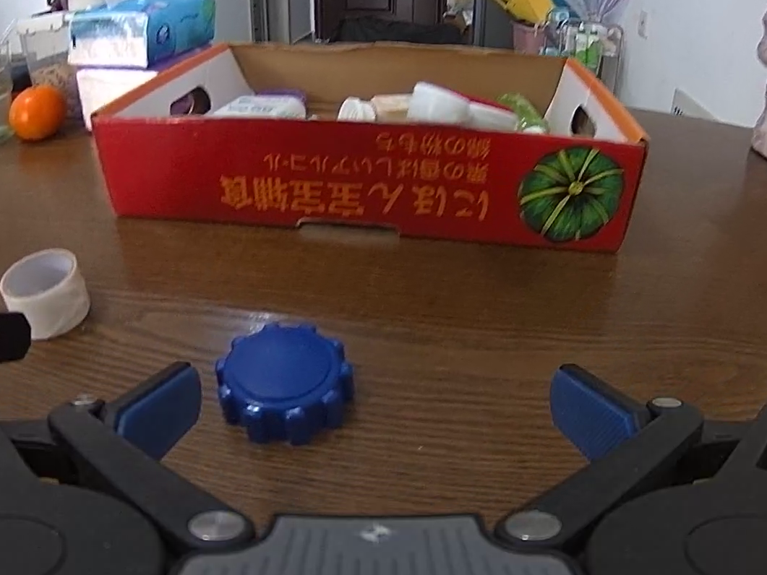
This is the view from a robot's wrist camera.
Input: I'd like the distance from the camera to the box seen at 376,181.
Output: It's roughly 28.5 centimeters from the lens.
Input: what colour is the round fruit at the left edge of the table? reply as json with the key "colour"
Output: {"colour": "orange"}
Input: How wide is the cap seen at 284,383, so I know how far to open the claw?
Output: roughly 5.2 centimeters
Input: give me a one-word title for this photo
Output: tabletop
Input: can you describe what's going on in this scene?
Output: a gripper with two open jaws is over a brown wooden table, with a blue ridged round cap and a roll of whitish tape in front of it. behind them is a shallow red cardboard box with upside-down writing, holding some bottles and packages. more household things are in the background.
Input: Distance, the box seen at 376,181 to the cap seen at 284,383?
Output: Roughly 13.3 centimeters in a straight line.
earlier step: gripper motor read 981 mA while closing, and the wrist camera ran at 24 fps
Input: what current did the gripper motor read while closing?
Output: the gripper motor read 981 mA while closing.
